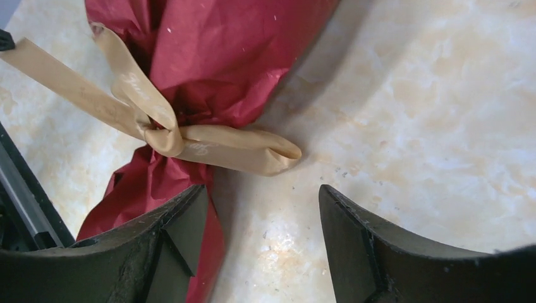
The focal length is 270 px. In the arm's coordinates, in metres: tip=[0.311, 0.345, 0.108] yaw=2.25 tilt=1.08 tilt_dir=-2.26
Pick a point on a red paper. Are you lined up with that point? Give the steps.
Red paper: pixel (217, 48)
Going straight down, the gripper lands at: (300, 194)
Error right in the picture ≈ -0.022 m
Error up in the picture ≈ 0.081 m
Picture right, in the arm's axes = (cos(yaw), sin(yaw)) = (cos(2.25), sin(2.25)) = (-0.628, 0.778)
Picture up, in the arm's axes = (-sin(yaw), cos(yaw)) = (-0.778, -0.628)
Move = error right × picture right + error up × picture up = -0.022 × (-0.628, 0.778) + 0.081 × (-0.778, -0.628) = (-0.049, -0.068) m
Target = tip + move = (0.311, 0.345) + (-0.049, -0.068) = (0.262, 0.277) m
Length of the move = √((-0.049)² + (-0.068)²) = 0.084 m
Lined up (within 0.02 m)? 0.084 ≥ 0.02, so no
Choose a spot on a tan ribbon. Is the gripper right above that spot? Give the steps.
Tan ribbon: pixel (253, 151)
Going straight down, the gripper lands at: (300, 194)
Error right in the picture ≈ -0.026 m
Error up in the picture ≈ 0.031 m
Picture right, in the arm's axes = (cos(yaw), sin(yaw)) = (cos(2.25), sin(2.25)) = (-0.628, 0.778)
Picture up, in the arm's axes = (-sin(yaw), cos(yaw)) = (-0.778, -0.628)
Move = error right × picture right + error up × picture up = -0.026 × (-0.628, 0.778) + 0.031 × (-0.778, -0.628) = (-0.008, -0.040) m
Target = tip + move = (0.311, 0.345) + (-0.008, -0.040) = (0.303, 0.305) m
Length of the move = √((-0.008)² + (-0.040)²) = 0.041 m
Lined up (within 0.02 m)? 0.041 ≥ 0.02, so no
